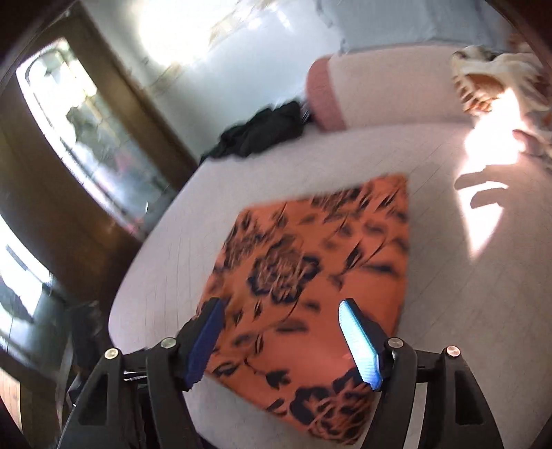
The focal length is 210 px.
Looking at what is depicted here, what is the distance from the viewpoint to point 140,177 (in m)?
0.880

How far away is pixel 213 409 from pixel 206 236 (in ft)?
1.093

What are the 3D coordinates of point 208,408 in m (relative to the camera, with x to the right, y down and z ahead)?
(-0.092, 0.215, 0.199)

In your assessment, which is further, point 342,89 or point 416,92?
point 342,89

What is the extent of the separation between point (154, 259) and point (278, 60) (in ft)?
2.855

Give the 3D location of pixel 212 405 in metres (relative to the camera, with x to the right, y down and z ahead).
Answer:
(-0.086, 0.208, 0.199)

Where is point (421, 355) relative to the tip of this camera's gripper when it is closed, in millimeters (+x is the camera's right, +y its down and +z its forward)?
(57, 10, -66)

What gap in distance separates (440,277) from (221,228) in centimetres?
38.6

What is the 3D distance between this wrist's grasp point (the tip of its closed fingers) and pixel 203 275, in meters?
0.264

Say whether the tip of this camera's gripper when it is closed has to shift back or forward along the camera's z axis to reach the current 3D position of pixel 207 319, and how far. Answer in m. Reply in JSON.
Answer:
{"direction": "back", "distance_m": 0.038}

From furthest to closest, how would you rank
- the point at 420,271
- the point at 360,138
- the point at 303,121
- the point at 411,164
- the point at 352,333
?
the point at 303,121 > the point at 360,138 > the point at 411,164 > the point at 420,271 > the point at 352,333

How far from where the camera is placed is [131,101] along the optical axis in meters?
0.737

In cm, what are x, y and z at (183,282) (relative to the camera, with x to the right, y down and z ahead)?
(-18.4, 7.8, 37.1)

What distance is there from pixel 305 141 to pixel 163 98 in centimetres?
98.2

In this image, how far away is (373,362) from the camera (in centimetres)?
6.6

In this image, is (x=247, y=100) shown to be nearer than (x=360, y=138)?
No

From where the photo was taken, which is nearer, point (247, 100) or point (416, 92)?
point (416, 92)

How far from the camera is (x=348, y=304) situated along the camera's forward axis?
0.103 meters

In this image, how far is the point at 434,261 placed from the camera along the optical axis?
19.2cm

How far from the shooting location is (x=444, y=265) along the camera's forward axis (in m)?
0.183

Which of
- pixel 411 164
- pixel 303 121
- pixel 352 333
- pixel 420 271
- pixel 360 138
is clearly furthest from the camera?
pixel 303 121

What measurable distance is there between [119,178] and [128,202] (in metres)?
0.134

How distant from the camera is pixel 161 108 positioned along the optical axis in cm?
91.7

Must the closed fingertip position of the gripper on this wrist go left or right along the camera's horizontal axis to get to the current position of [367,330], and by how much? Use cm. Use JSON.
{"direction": "right", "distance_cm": 3.7}

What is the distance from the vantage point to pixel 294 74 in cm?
67.4

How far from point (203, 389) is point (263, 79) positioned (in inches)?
41.08

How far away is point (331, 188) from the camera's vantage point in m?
0.351
